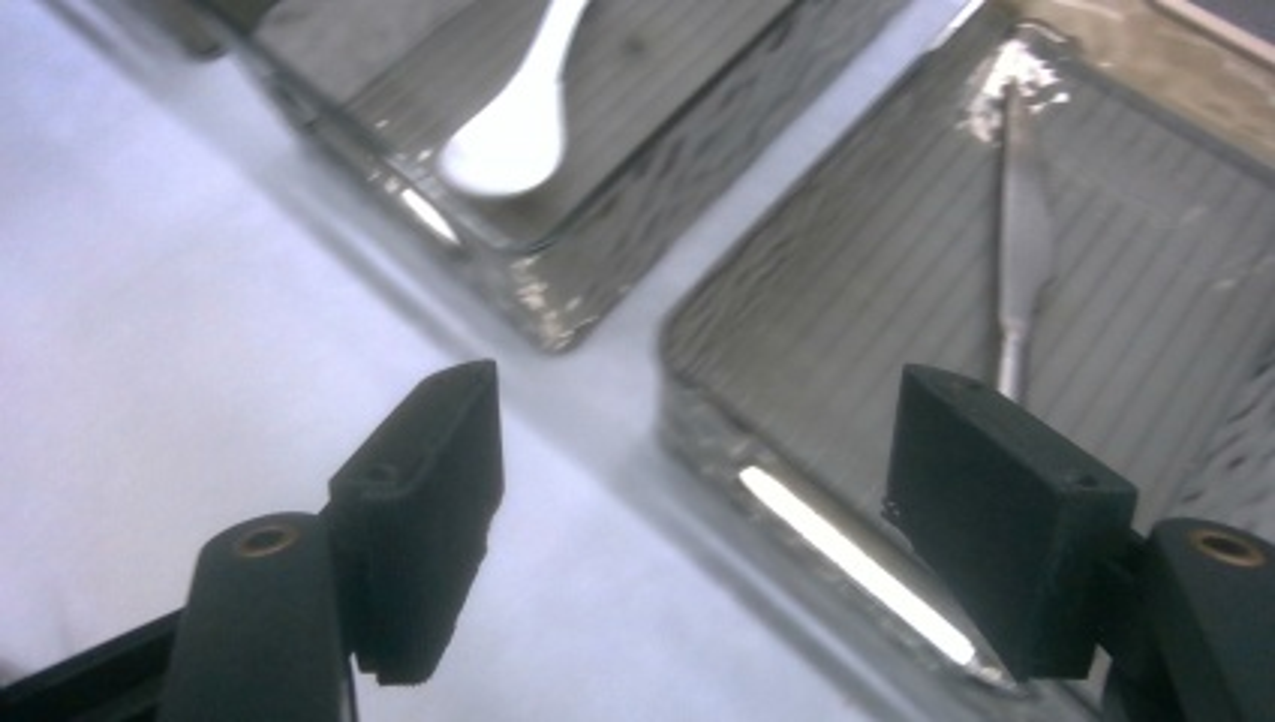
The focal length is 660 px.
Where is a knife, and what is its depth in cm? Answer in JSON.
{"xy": [1020, 257], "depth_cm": 24.3}
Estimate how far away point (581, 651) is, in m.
0.201
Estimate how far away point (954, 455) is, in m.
0.083
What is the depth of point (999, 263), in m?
0.245
